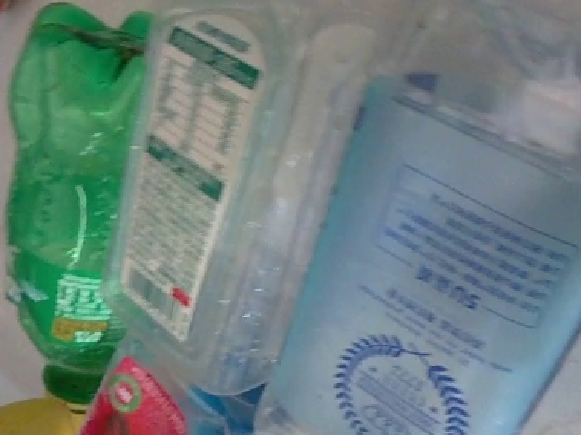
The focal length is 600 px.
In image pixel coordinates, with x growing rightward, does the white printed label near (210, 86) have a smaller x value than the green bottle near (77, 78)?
no
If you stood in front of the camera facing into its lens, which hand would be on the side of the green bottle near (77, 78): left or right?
right
